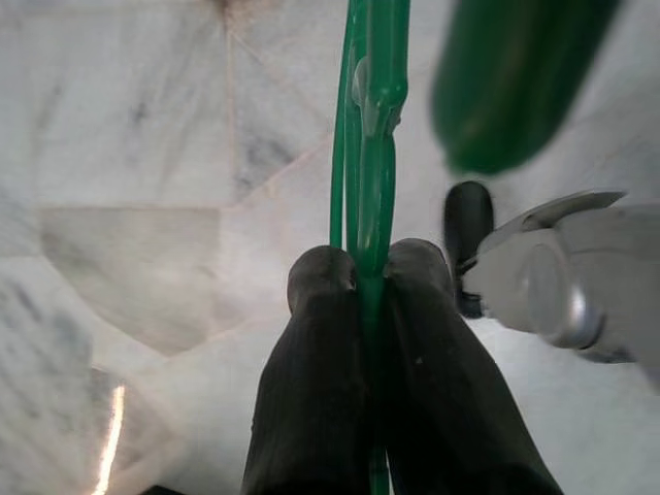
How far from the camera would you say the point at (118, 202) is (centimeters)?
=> 69.5 centimeters
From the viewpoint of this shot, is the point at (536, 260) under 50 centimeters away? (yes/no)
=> yes
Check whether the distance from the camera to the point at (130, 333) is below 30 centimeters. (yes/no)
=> no
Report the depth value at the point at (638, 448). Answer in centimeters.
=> 60.6 centimeters
